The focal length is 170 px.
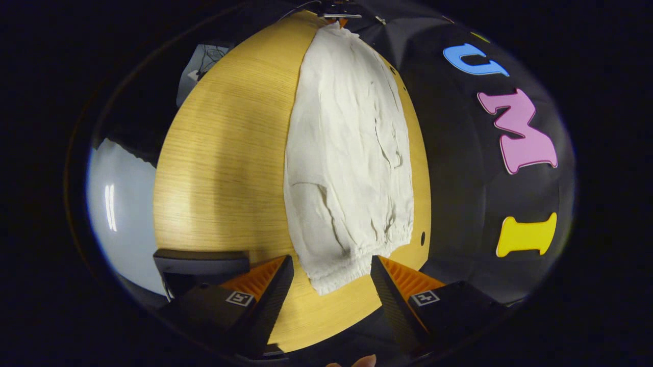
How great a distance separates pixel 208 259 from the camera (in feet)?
0.274

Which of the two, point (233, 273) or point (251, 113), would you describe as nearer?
point (233, 273)

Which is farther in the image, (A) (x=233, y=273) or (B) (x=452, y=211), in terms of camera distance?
(B) (x=452, y=211)

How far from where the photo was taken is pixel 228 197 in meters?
0.113

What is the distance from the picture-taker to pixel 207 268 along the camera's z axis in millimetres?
79

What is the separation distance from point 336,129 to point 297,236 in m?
0.150

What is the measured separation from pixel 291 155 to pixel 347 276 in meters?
0.185

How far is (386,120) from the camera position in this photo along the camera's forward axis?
12.31 inches

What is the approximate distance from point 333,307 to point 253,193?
0.208 m

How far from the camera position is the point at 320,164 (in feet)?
0.554

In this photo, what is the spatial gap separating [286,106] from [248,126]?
55 millimetres

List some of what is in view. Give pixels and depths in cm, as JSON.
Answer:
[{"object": "dark booth wall", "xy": [449, 153], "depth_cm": 51.6}, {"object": "table", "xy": [229, 168], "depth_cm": 11.5}, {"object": "trousers", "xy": [352, 168], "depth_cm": 20.7}]

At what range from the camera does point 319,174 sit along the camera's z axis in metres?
0.164

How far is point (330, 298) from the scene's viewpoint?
0.569 ft

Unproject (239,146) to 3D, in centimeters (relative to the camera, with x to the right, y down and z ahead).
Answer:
(-7.5, -4.0, 12.1)

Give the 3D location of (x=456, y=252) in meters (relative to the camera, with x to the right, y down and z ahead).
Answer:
(0.523, 0.297, 0.460)

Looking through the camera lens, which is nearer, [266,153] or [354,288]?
[266,153]

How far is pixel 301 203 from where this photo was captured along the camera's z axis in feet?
0.506
